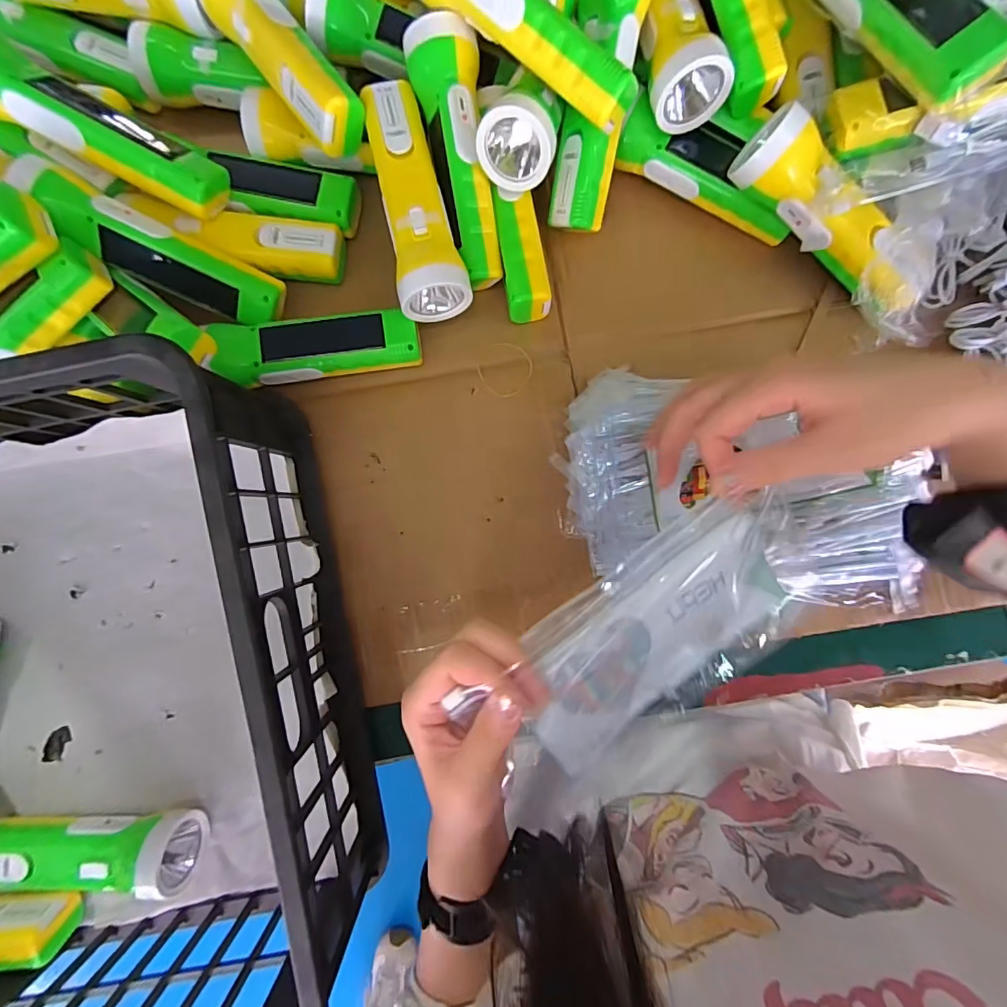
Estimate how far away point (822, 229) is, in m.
0.324
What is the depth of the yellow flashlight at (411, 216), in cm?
35.9
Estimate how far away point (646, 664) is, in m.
0.259
